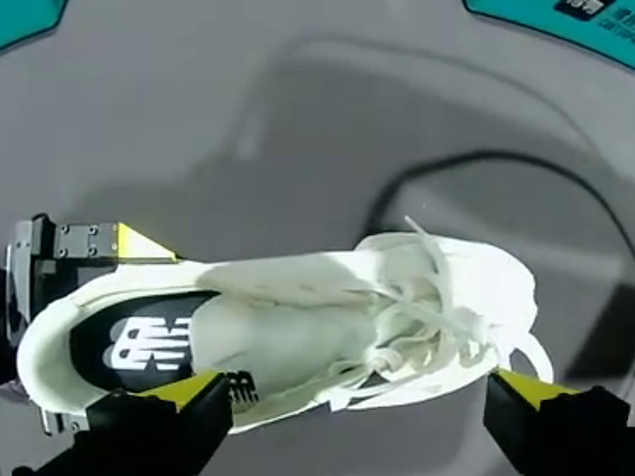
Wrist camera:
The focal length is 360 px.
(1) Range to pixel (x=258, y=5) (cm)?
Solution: about 25.1 centimeters
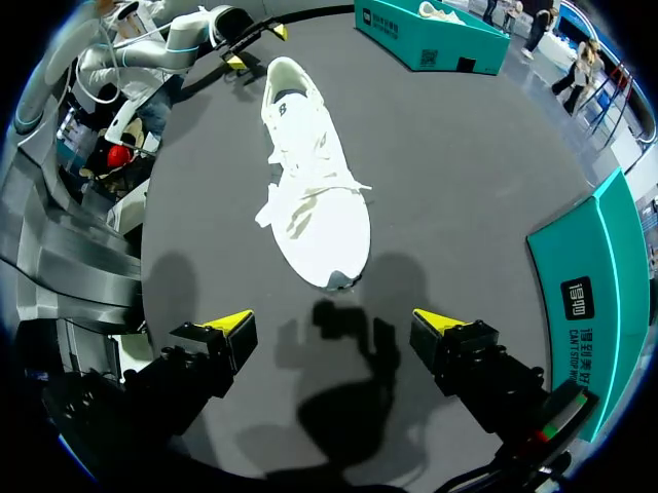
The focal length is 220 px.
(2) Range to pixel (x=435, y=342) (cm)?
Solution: about 8.4 centimeters
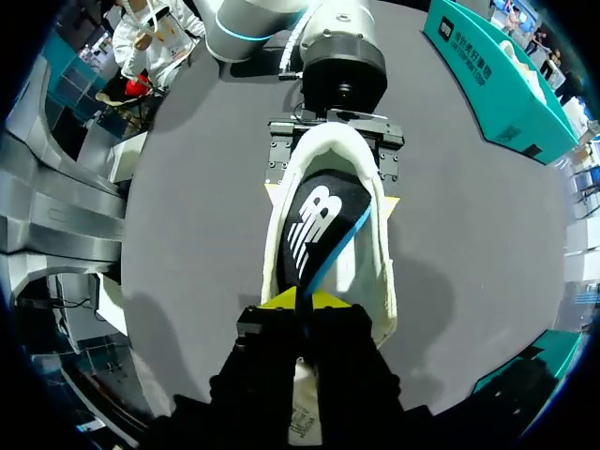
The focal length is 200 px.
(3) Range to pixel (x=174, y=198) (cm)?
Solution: about 23.9 centimeters
